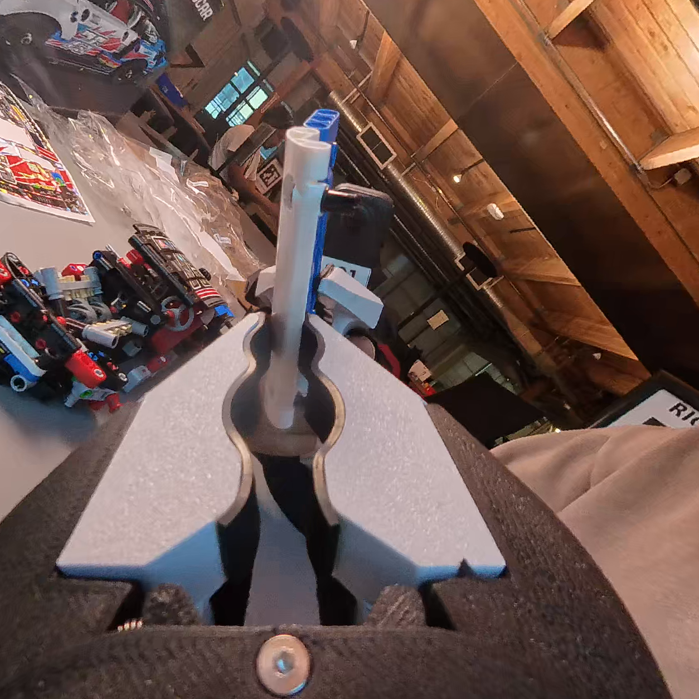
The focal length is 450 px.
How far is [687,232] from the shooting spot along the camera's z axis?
4042mm

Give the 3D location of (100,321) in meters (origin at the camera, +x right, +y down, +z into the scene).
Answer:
(-0.138, -0.014, 0.229)

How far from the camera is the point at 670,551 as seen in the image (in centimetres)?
29.3

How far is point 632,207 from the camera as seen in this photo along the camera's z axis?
3.952 m

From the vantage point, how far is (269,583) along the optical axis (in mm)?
256

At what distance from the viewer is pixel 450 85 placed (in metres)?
4.253

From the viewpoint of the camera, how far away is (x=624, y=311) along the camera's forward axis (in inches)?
185.40

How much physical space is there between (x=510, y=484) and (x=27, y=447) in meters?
0.186

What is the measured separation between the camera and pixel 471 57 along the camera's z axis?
12.992 ft

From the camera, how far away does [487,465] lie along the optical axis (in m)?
0.085

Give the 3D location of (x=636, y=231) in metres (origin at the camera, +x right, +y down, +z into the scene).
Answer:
(2.244, -0.932, 4.024)

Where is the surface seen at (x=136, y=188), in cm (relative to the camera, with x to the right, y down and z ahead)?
(-24.0, -17.8, 47.4)

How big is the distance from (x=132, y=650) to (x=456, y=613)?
0.041 metres

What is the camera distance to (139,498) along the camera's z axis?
0.069 m
